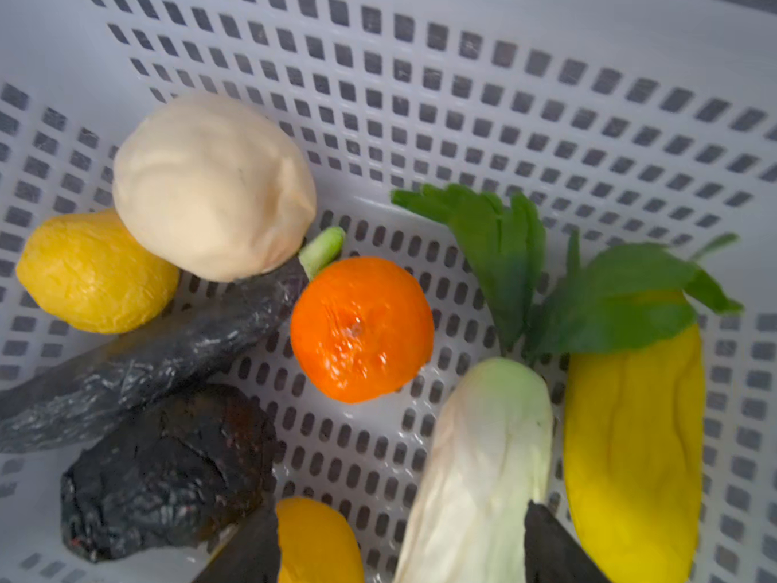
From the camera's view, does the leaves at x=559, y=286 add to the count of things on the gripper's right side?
yes
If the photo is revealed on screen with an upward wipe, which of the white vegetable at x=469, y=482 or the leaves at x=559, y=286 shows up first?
the white vegetable
